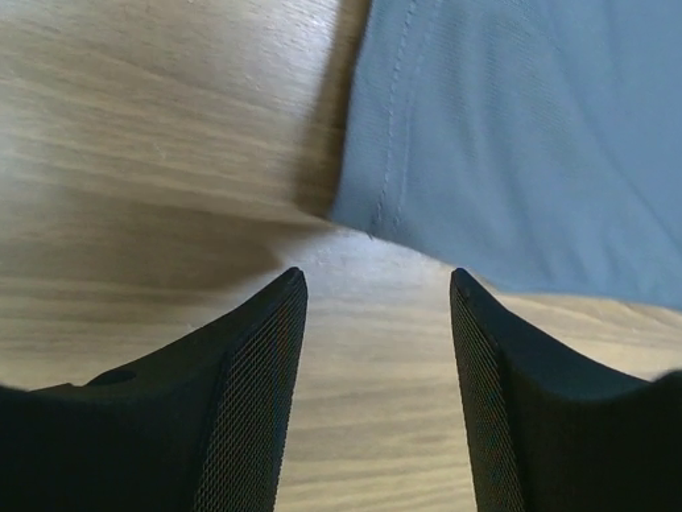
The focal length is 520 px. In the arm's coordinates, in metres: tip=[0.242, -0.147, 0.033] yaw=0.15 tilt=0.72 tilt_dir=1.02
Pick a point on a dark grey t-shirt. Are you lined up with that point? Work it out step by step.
Dark grey t-shirt: at (582, 111)
Where the gripper would land, going straight down: (342, 254)
Error right in the image: about 0.099 m
Error up in the image: about 0.039 m
Image right, in the arm's axes = (cos(yaw), sin(yaw)) = (cos(0.15), sin(0.15)) = (0.989, 0.149)
Image up, in the arm's axes = (-sin(yaw), cos(yaw)) = (-0.149, 0.989)
Move = error right * image right + error up * image up = 0.099 * (0.989, 0.149) + 0.039 * (-0.149, 0.989) = (0.092, 0.053) m
Target = tip + move = (0.242, -0.147) + (0.092, 0.053) = (0.334, -0.094) m
Distance to move = sqrt(0.092^2 + 0.053^2) = 0.106 m
Lined up (within 0.02 m)? 0.106 >= 0.02, so no
